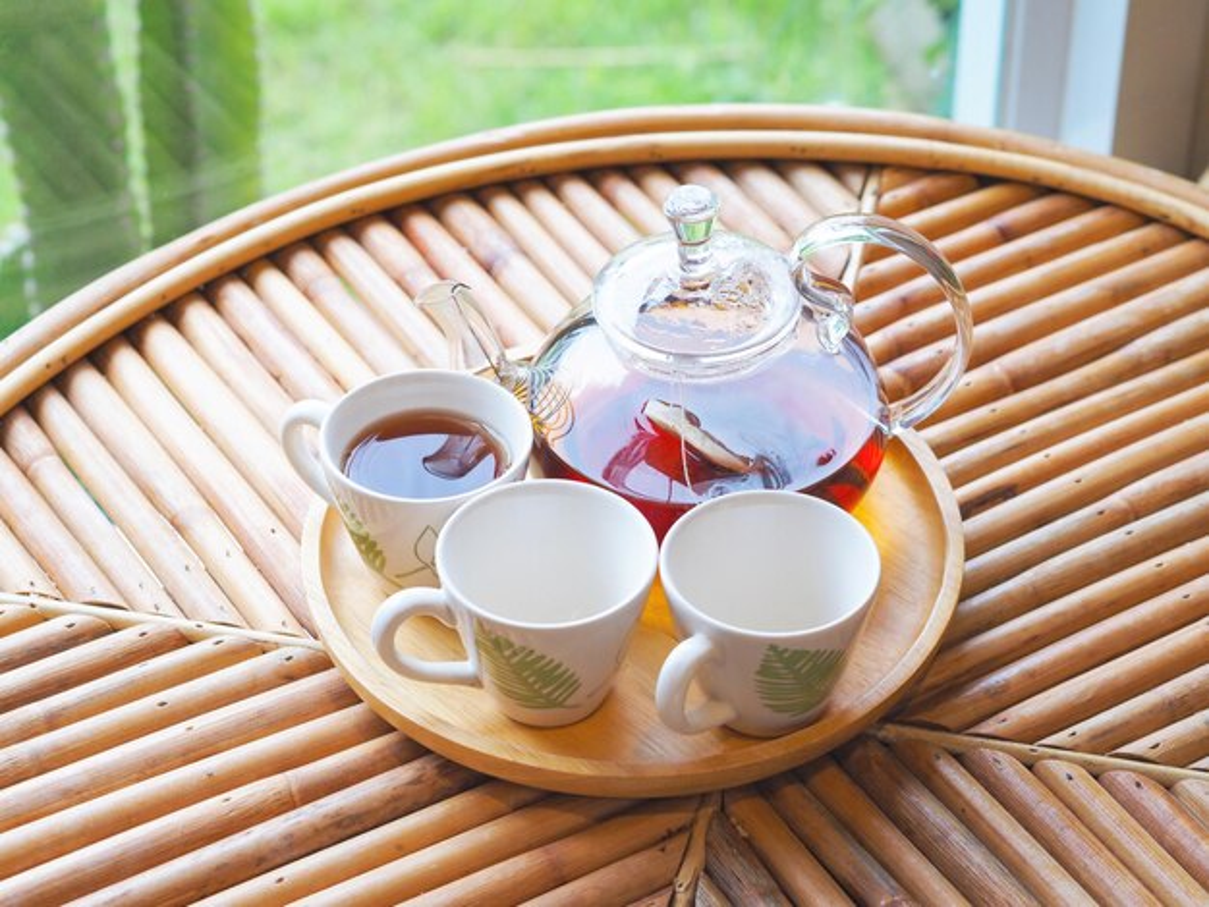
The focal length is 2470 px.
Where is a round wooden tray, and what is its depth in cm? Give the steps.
Position in the image: (628, 711)
Edges: (367, 699), (947, 618)
Size in pixels = √((947 − 367)² + (699 − 618)²) = 586 px
Real size ≈ 23.0 cm
Depth = focal length × real size / size in pixels = 2470 × 23.0 / 586 = 96.9 cm
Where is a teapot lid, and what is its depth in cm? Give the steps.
Position in the image: (696, 294)
Edges: (593, 294), (800, 298)
Size in pixels = √((800 − 593)² + (298 − 294)²) = 207 px
Real size ≈ 8.3 cm
Depth = focal length × real size / size in pixels = 2470 × 8.3 / 207 = 99.0 cm
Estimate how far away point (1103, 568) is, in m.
1.05
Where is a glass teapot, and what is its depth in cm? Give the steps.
Position in the image: (713, 367)
Edges: (450, 363), (968, 352)
Size in pixels = √((968 − 450)² + (363 − 352)²) = 518 px
Real size ≈ 21.0 cm
Depth = focal length × real size / size in pixels = 2470 × 21.0 / 518 = 100.1 cm
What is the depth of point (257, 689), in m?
1.01
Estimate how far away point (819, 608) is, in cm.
96.4
